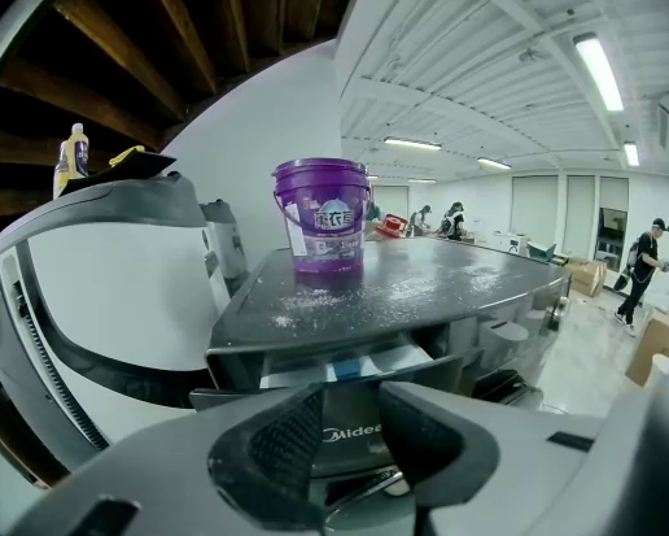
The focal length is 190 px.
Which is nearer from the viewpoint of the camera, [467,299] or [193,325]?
[467,299]

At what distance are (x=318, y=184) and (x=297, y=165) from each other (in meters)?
0.046

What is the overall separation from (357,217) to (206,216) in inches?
36.32

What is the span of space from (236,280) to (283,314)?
3.388 ft

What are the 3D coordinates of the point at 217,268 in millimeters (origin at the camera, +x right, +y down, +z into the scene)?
(-345, -4, 535)

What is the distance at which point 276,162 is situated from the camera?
1.384 meters

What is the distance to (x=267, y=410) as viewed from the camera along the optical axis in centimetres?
7.1

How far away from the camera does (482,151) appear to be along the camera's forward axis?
343.0cm

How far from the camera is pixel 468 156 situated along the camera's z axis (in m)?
3.831

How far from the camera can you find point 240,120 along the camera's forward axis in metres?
1.227

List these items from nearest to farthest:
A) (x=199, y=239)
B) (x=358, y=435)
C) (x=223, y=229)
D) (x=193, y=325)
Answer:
(x=358, y=435) → (x=193, y=325) → (x=199, y=239) → (x=223, y=229)

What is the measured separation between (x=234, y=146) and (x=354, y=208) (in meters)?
1.479

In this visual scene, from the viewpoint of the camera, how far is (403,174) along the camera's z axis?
514.0cm

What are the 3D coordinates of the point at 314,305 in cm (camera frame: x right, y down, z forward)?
(-2.1, 3.9, 20.0)

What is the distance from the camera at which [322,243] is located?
30.9 centimetres

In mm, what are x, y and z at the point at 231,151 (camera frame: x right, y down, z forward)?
(-766, -869, 1270)

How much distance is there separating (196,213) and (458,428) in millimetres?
615

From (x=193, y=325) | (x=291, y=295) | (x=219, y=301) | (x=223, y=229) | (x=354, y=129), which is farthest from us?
(x=354, y=129)

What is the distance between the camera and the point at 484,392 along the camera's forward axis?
0.619 ft

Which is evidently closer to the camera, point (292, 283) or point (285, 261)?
point (292, 283)

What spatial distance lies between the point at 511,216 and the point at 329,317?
6.387 m

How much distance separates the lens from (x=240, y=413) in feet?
0.221

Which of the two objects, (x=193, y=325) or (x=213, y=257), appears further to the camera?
(x=213, y=257)
